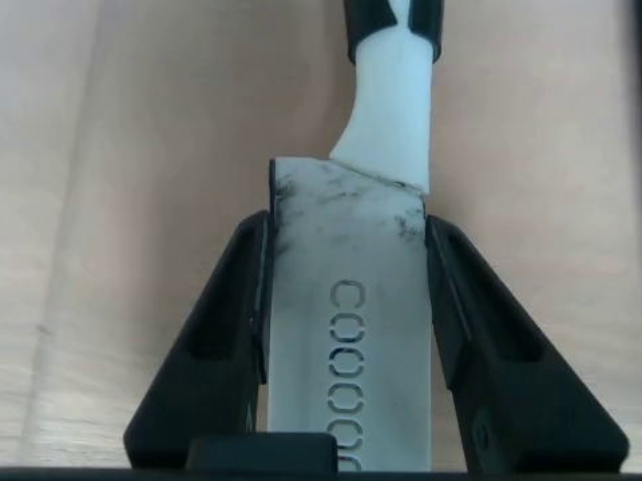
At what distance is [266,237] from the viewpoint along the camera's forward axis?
0.119 meters

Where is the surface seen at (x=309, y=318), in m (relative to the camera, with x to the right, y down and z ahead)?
(-0.003, 0.021, 0.116)

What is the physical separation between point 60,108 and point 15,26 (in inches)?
1.70

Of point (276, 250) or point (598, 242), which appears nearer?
point (276, 250)

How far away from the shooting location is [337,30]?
7.11 inches

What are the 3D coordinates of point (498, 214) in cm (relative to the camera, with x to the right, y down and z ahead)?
(6.9, -1.0, 17.2)

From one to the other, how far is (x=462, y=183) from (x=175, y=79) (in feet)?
0.404

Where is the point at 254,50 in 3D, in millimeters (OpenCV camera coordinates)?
(-28, -79, 181)

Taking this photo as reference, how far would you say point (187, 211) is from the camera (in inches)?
6.52

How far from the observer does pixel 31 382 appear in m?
0.150

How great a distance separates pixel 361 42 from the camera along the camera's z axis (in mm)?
135

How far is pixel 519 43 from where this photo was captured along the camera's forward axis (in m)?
0.183

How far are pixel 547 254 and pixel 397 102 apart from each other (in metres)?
0.091

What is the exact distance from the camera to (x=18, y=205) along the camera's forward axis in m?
0.162

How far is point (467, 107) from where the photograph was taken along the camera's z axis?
0.592 feet

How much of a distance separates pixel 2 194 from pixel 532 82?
0.705ft

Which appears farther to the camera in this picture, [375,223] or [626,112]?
[626,112]

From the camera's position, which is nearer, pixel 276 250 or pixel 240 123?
pixel 276 250

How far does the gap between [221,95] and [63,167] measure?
0.220ft

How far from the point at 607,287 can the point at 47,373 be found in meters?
0.208

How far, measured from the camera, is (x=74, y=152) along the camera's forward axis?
0.553 ft
